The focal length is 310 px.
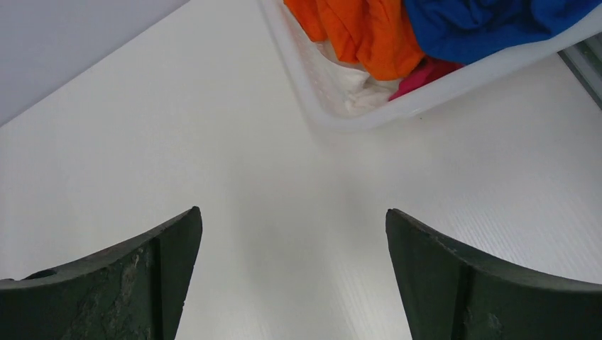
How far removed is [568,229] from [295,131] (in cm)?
27.4

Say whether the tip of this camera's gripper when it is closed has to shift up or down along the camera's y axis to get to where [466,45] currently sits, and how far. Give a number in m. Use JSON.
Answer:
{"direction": "up", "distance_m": 0.111}

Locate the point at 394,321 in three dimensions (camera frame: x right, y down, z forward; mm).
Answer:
(88, 142, 287)

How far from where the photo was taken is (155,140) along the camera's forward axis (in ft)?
1.414

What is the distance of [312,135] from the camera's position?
352 millimetres

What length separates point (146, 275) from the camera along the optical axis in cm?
9.3

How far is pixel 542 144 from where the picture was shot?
276 mm

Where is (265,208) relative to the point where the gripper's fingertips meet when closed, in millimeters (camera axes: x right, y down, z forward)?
(-37, 22, 205)

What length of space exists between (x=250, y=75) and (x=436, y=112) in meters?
0.231

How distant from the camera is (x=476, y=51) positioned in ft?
0.694

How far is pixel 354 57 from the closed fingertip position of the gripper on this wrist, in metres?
0.177

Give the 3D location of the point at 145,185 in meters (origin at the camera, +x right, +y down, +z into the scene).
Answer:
(-0.215, 0.018, 0.421)

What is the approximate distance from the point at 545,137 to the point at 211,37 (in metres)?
0.415

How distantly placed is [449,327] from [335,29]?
232 millimetres

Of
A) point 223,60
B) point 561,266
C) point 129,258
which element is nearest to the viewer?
point 129,258

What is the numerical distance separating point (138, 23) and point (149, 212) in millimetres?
296

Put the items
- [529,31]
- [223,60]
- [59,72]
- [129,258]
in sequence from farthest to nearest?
[59,72] > [223,60] > [529,31] > [129,258]

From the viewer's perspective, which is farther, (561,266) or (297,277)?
(297,277)

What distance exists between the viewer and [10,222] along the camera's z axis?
50.2 centimetres

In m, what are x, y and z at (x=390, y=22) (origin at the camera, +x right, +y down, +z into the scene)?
(0.067, -0.113, 0.229)

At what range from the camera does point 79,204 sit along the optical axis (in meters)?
0.456

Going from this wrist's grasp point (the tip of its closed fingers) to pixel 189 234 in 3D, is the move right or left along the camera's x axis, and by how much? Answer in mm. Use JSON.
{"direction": "left", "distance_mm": 44}

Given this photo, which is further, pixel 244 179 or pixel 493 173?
pixel 244 179

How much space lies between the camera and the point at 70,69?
50.4 cm

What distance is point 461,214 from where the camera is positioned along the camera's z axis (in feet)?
0.940

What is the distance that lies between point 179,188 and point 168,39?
23.5cm

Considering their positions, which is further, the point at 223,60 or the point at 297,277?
the point at 223,60
